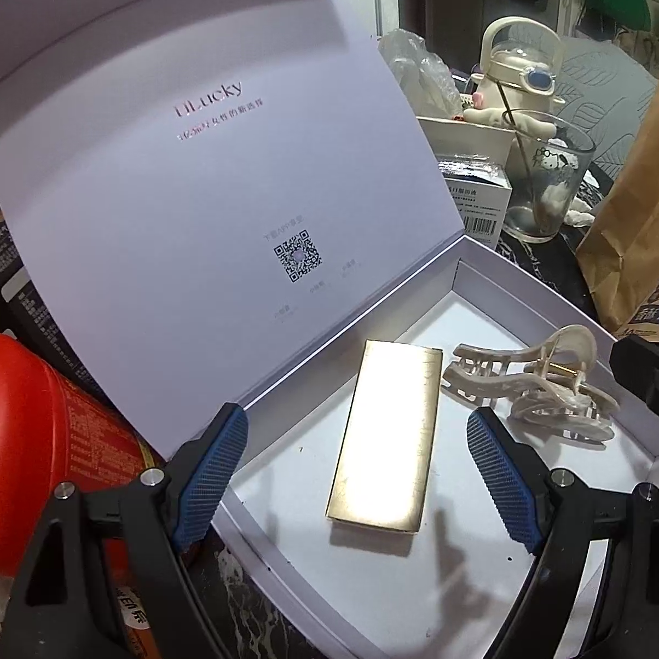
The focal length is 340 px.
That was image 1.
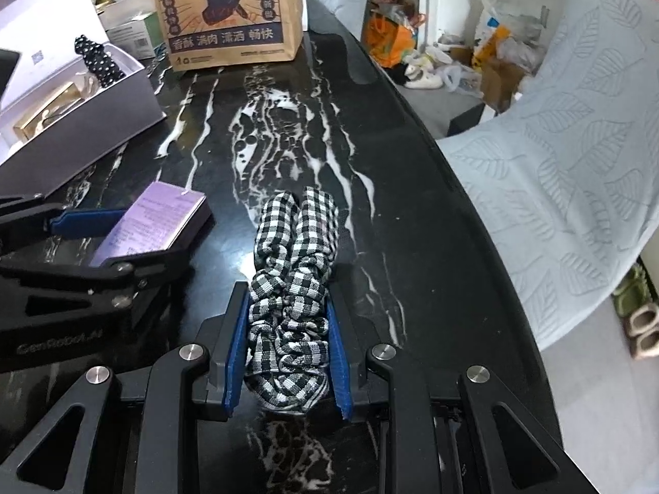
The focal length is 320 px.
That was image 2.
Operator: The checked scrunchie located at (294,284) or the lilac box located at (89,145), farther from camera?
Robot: The lilac box
